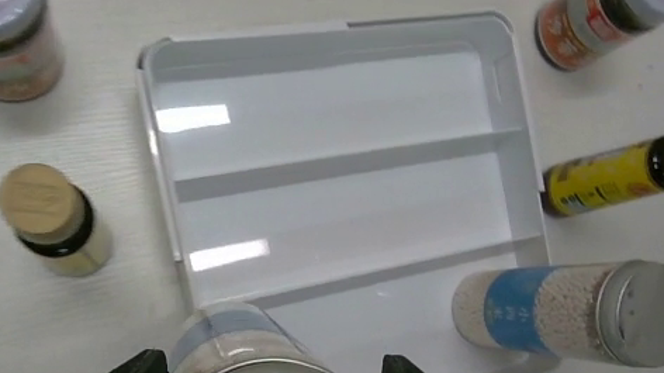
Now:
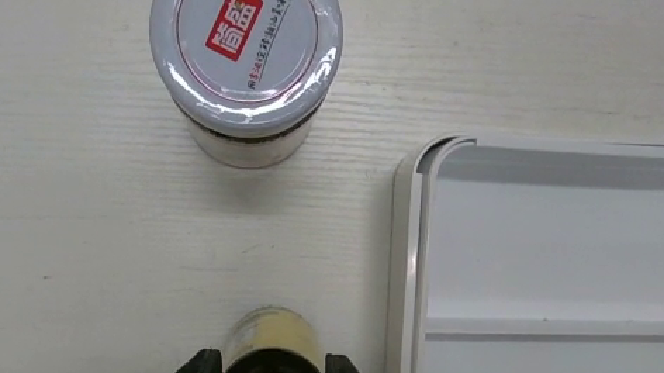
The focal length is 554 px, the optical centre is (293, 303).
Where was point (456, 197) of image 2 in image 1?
[185, 95]
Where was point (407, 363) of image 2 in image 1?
[169, 207]
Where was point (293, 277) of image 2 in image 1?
[78, 179]
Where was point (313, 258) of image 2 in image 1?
[90, 161]
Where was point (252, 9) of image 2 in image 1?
out of view
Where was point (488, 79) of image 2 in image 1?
[189, 11]
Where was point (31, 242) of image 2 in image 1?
out of view
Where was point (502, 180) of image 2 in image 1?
[216, 77]
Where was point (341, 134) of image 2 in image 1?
[88, 66]
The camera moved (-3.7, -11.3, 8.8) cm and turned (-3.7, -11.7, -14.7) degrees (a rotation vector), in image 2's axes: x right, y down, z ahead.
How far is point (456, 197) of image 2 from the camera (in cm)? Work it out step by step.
Match in image 1: (185, 95)
Lens distortion: small
Corrected for the turn = (185, 95) rotated by (3.7, 11.7, 14.7) degrees = (359, 49)
Disparity in y = 49 − 197 = -148 px
Pixels from centre = 49 − 303 = -254 px
Depth = (focal length × move down − pixels from centre × move ahead) ÷ disparity = (554 × (-11.3) − (-254) × 8.8) ÷ (-148) = (-6260.2 − (-2235.2)) ÷ (-148) = -4025 ÷ (-148) = 27.2 cm
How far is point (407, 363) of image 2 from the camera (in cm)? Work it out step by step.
Match in image 1: (169, 207)
Lens distortion: small
Corrected for the turn = (169, 207) rotated by (3.7, 11.7, 14.7) degrees = (315, 158)
Disparity in y = 158 − 363 = -205 px
Pixels from centre = 158 − 303 = -145 px
Depth = (focal length × move down − pixels from centre × move ahead) ÷ disparity = (554 × (-11.3) − (-145) × 8.8) ÷ (-205) = (-6260.2 − (-1276)) ÷ (-205) = -4984.2 ÷ (-205) = 24.3 cm
